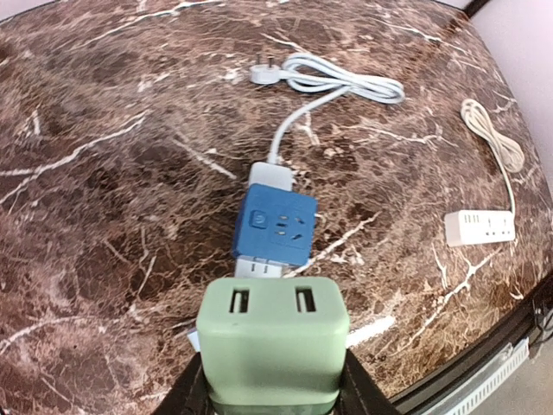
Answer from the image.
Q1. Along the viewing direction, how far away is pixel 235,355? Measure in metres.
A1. 0.070 m

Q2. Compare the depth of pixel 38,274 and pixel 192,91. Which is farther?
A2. pixel 192,91

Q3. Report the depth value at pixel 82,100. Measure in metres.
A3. 0.305 m

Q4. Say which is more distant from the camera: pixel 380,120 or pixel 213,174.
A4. pixel 380,120

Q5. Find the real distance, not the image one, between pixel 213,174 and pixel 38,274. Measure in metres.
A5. 0.234 m

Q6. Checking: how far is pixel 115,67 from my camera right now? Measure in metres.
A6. 0.324 m

